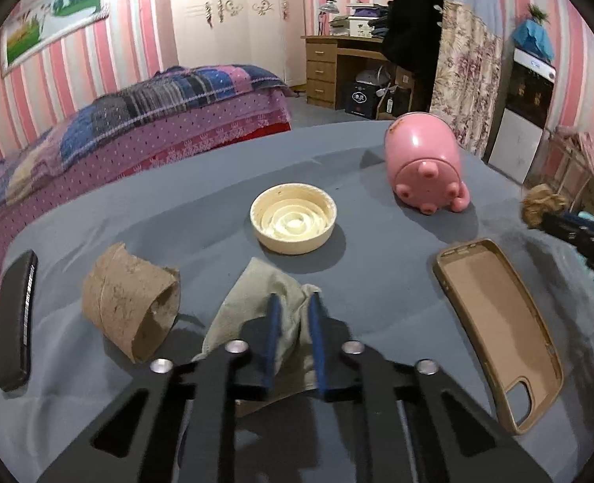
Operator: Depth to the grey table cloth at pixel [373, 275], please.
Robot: Close to 15.4 cm.
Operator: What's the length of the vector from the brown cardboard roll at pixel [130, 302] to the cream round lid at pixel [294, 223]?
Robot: Around 12.1 cm.
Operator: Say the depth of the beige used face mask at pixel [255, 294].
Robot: I'd say 12.3 cm.
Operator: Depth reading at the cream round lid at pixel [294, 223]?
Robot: Maybe 17.7 cm.
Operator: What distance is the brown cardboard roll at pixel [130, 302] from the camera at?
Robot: 10.0 cm from the camera.
